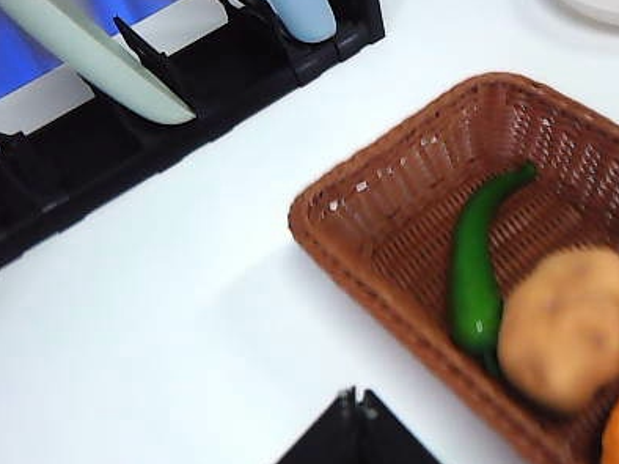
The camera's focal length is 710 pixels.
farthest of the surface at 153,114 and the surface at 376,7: surface at 376,7
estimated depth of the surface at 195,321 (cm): 49.4
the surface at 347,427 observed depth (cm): 11.0
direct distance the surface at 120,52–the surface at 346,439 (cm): 45.5
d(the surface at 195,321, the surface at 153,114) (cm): 16.7
